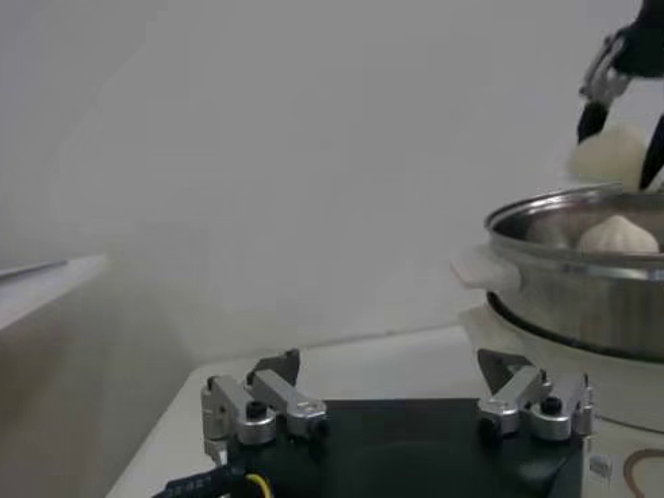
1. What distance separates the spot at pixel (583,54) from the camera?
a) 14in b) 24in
b
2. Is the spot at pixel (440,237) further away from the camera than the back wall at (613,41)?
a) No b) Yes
b
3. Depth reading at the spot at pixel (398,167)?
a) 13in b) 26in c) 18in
b
